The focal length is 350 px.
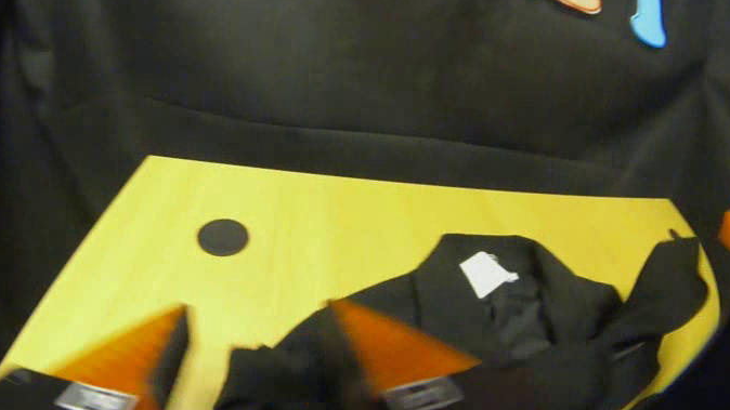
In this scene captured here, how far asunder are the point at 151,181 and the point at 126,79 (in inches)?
11.73

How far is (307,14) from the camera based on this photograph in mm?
423

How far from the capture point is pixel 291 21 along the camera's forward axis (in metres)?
0.427

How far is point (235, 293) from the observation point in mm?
251

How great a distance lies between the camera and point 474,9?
1.436 ft

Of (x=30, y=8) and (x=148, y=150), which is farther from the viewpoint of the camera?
(x=148, y=150)

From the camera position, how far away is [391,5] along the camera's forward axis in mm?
427

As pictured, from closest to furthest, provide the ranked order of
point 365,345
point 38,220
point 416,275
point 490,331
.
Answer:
1. point 365,345
2. point 490,331
3. point 416,275
4. point 38,220

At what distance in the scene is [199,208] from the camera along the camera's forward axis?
1.041 feet

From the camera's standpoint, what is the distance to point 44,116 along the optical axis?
15.09 inches

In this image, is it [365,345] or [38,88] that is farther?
[38,88]

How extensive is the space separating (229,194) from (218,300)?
14.9 cm

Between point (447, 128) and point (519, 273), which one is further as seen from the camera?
point (447, 128)

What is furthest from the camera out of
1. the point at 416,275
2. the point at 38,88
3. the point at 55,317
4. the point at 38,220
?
the point at 38,220

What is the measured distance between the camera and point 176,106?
496mm

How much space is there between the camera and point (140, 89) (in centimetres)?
46.3

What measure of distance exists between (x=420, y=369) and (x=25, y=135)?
665 mm

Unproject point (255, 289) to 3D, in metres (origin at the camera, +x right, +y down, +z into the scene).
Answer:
(-0.083, 0.079, 0.260)

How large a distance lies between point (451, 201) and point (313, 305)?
241 mm

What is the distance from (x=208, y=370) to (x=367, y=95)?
47.9 cm

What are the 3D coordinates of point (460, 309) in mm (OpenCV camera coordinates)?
(87, 101, 275)

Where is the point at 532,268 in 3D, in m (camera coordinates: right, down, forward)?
(0.181, 0.080, 0.327)

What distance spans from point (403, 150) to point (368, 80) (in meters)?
0.160
